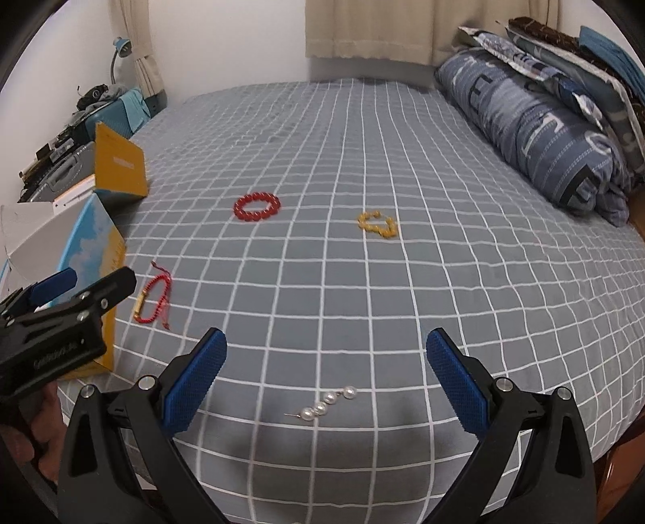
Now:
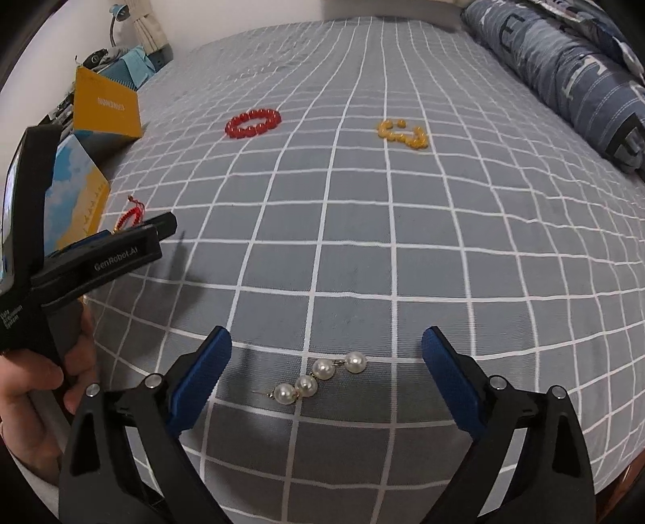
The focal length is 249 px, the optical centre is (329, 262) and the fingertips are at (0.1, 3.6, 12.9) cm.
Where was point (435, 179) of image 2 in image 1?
[401, 265]
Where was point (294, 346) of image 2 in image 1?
[309, 385]
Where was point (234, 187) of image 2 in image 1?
[251, 270]
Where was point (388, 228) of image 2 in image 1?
[367, 306]
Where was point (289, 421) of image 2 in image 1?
[311, 430]
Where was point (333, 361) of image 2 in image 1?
[336, 392]
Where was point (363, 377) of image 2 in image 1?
[355, 401]
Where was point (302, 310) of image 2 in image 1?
[312, 362]
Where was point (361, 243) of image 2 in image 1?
[349, 317]
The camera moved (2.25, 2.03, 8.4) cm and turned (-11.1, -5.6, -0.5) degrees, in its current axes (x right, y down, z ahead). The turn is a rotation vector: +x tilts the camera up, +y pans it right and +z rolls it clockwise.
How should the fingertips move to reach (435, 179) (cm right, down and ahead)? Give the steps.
In image 1: (401, 265)
Lens distortion: too large to triangulate
Depth: about 19.1 cm
Right of the camera: about 9.2 cm
Down from the camera: about -7.0 cm
Offset = (right, down, depth) - fingertips = (9.2, -7.0, 19.1) - (0.1, 3.6, 12.9) = (9.1, -10.6, 6.2) cm
Would closing now pinch that exact spot? no
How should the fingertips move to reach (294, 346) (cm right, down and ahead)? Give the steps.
In image 1: (309, 385)
Lens distortion: small
Without the rotation = (309, 385) rotated by (11.1, 5.6, 0.5) degrees = (333, 329)
Disparity in x = 333 - 294 = 39 px
Pixels from centre = 333 - 329 = 4 px
Depth = (focal length * move right - pixels from centre * move ahead) / disparity = (249 * 2.25 - 4 * 8.4) / 39 = (560.25 - 33.6) / 39 = 526.65 / 39 = 13.5 cm
Right of the camera: about -2.0 cm
Down from the camera: about 4.8 cm
Offset = (right, down, depth) - fingertips = (-2.0, 4.8, 13.5) - (0.1, 3.6, 12.9) = (-2.1, 1.2, 0.6) cm
Would closing now pinch that exact spot? maybe
